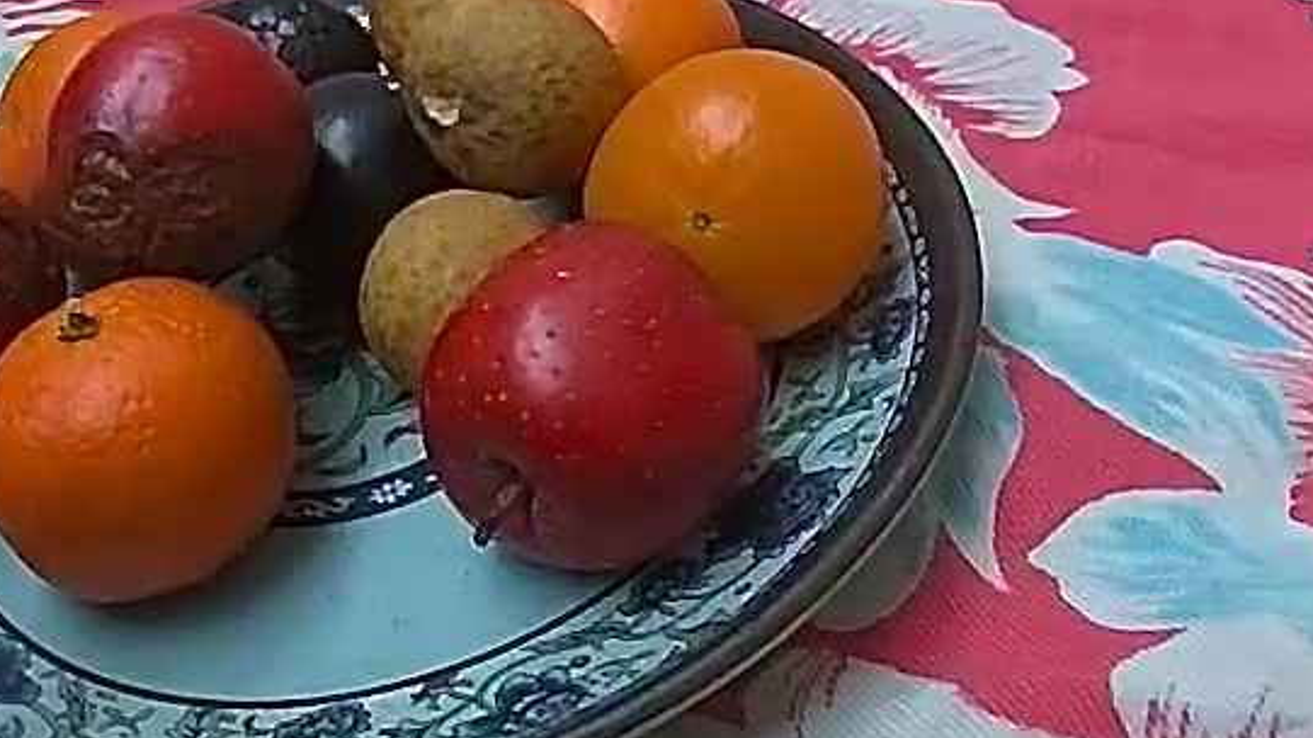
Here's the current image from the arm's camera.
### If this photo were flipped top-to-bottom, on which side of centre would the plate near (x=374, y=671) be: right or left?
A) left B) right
A

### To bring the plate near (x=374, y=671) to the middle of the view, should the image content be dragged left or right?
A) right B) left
A

